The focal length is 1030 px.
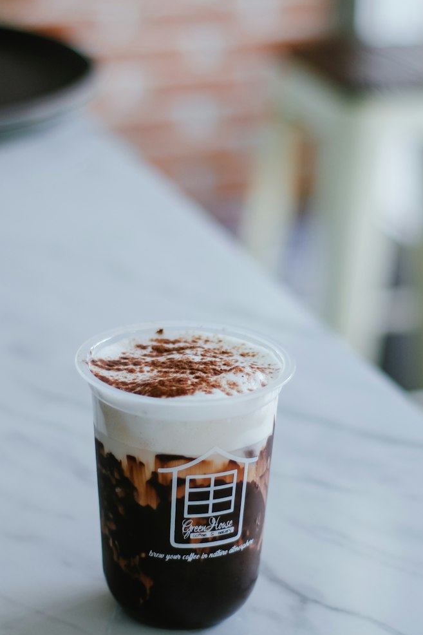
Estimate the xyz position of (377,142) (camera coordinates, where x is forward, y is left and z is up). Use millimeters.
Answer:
(1960, -316, 333)

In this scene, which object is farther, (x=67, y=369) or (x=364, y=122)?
(x=364, y=122)

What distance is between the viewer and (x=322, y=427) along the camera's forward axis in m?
0.77

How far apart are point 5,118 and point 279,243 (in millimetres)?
1644

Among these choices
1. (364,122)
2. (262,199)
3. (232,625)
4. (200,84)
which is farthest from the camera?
(200,84)

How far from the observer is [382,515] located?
2.24 ft

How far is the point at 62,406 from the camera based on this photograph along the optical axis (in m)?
0.79

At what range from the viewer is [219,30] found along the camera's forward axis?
2.98 meters

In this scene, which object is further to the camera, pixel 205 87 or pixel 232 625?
pixel 205 87

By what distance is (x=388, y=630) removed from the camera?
58 cm

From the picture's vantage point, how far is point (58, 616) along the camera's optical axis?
59 cm

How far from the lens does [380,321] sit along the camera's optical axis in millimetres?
2642

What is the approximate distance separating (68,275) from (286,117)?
1317 mm

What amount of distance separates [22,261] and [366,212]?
3.57 feet

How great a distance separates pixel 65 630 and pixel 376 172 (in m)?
1.53

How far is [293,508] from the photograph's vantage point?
686 millimetres

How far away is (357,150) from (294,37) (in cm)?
122

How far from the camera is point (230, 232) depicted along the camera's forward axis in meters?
3.12

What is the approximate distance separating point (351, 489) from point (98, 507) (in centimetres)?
17

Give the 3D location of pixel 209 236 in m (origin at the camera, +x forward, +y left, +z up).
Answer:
(1.08, 0.00, 0.09)

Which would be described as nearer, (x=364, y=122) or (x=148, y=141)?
(x=364, y=122)

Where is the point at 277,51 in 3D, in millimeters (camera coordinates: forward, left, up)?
(3034, -193, 782)

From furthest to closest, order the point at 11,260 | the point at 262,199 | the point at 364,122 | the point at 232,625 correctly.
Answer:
the point at 262,199 > the point at 364,122 > the point at 11,260 > the point at 232,625
